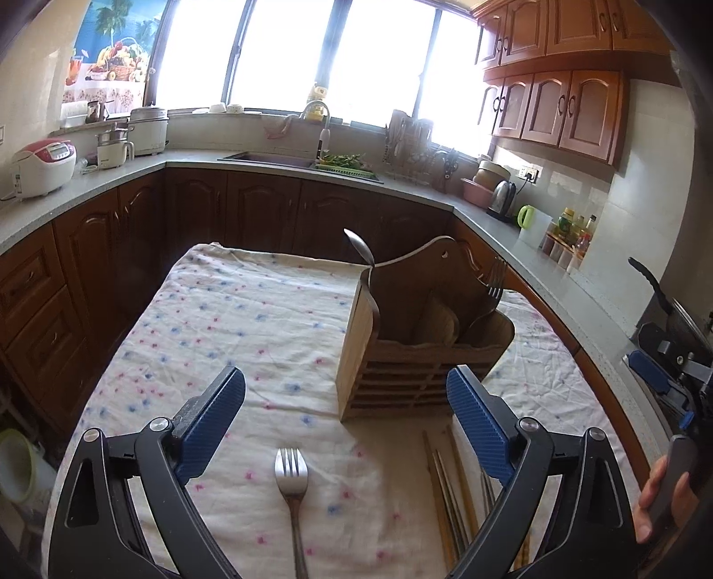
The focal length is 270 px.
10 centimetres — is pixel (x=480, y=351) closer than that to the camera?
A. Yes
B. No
B
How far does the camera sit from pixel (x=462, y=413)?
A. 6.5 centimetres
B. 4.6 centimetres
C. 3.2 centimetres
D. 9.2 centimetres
D
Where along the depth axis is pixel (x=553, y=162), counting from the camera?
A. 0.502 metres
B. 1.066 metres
B
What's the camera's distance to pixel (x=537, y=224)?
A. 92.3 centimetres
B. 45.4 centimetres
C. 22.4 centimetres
A
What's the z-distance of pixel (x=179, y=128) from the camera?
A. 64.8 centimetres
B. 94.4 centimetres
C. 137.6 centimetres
C
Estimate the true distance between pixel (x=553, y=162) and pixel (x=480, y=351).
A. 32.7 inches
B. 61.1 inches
B
